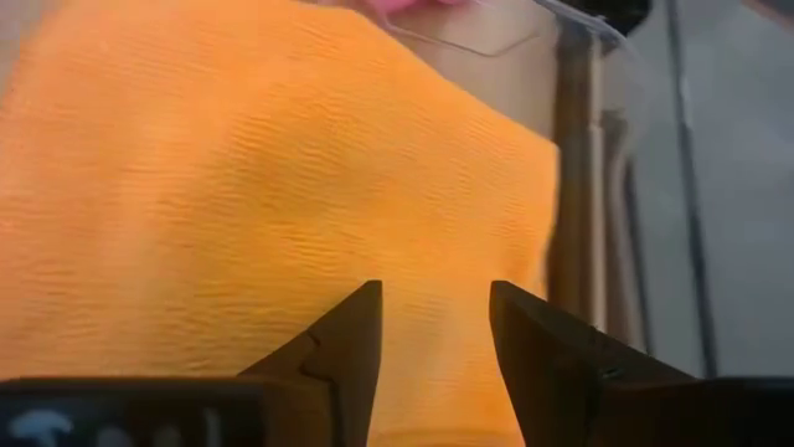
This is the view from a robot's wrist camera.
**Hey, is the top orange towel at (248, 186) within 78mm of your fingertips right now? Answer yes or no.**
yes

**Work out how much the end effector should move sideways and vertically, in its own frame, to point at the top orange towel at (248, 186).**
51mm to the left, 27mm up

